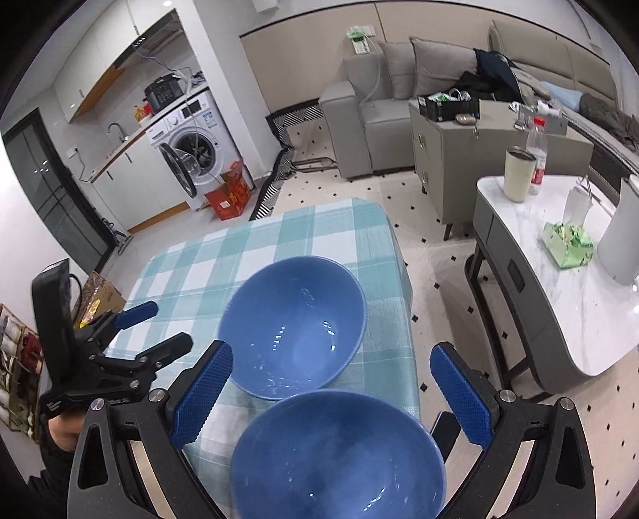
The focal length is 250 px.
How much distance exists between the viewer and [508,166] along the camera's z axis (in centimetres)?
43.9

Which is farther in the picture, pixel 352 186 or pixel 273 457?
pixel 352 186

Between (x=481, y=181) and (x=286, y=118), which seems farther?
(x=286, y=118)

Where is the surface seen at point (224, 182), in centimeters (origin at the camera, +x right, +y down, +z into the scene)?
(-76.8, -67.5, 155.7)

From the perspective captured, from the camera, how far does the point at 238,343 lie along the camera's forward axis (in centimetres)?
26.2

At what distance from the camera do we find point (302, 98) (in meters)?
1.570

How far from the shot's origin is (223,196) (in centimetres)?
136.8

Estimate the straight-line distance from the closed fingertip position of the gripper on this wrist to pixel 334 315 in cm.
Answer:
15.8

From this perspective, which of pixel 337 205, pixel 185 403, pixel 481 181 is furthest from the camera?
pixel 481 181

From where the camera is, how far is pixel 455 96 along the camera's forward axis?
1.872 ft

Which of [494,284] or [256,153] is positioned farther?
[256,153]

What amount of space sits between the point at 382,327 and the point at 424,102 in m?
0.716

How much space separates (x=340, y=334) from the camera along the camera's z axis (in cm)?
27.3

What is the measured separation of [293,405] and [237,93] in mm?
1710

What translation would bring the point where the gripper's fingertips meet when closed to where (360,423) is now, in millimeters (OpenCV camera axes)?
(25, 94, 58)

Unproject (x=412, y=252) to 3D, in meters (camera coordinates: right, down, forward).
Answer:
(0.322, -0.093, 0.934)

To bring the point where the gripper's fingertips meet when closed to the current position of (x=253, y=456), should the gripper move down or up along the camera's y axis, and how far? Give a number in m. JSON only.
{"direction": "down", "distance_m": 0.123}

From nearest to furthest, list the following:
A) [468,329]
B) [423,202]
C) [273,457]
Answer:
[273,457] → [468,329] → [423,202]

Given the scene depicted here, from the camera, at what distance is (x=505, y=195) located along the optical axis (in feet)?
1.669

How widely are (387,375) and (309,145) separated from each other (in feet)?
6.775

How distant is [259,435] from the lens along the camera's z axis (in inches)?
6.83

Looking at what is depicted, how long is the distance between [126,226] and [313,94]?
7.852 feet

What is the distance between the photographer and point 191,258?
0.525 metres

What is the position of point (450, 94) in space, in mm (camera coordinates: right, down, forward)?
(398, -604, 574)

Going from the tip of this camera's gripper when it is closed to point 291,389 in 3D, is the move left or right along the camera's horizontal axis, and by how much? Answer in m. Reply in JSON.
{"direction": "left", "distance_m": 0.042}

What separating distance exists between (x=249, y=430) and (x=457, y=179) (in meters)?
0.809

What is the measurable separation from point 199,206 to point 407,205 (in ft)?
5.140
